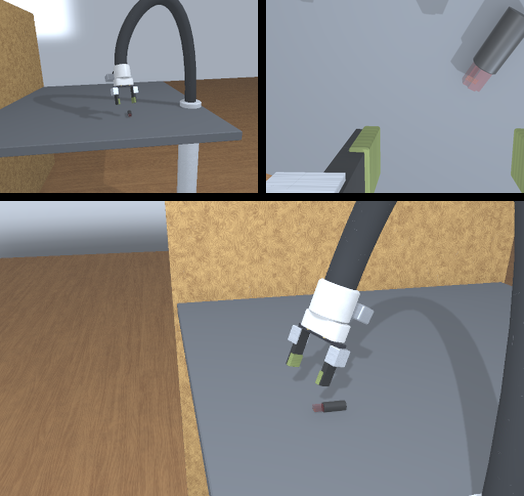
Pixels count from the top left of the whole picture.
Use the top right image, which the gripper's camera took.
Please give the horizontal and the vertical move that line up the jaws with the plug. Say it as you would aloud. Three centimetres to the right and four centimetres up.
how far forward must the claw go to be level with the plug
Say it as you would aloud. Three centimetres.
